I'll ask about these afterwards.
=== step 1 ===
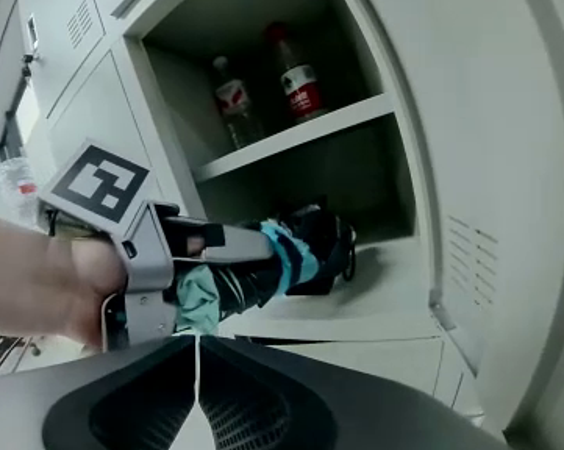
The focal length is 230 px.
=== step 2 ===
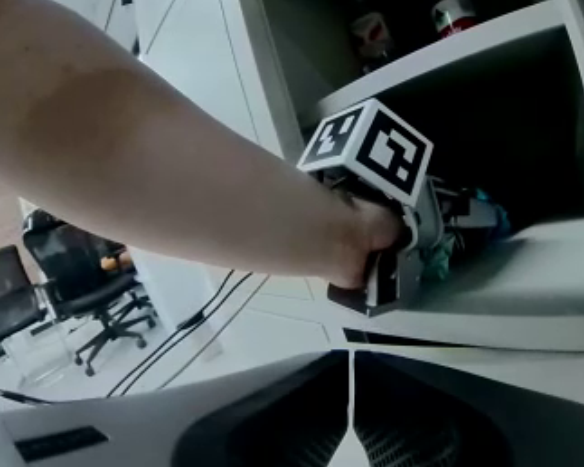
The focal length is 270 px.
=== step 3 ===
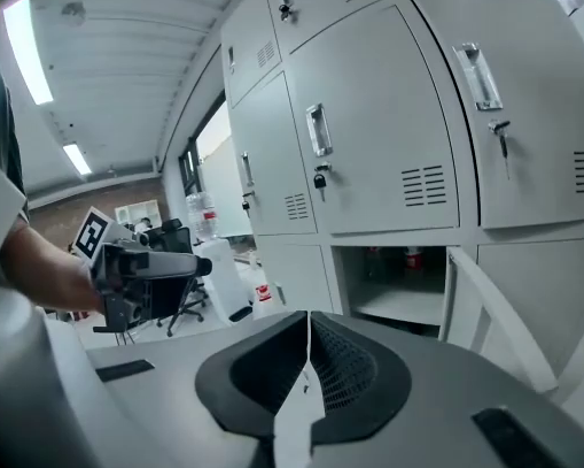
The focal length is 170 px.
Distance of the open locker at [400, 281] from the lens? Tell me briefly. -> Roughly 49.6cm.
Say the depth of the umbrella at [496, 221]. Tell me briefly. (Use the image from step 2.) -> Estimated at 23.3cm.
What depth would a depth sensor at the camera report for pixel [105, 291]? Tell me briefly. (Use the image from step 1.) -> Roughly 11.6cm.
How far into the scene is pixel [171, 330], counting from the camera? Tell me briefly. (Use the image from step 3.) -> Pixel [171, 330] sits about 170.4cm away.
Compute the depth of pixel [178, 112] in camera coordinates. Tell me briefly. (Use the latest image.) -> Depth: 196.0cm.
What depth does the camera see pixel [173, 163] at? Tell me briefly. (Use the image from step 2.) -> Somewhere near 13.5cm.
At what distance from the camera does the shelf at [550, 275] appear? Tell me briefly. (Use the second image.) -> Estimated at 16.2cm.
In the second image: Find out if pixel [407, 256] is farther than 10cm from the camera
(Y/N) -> Y
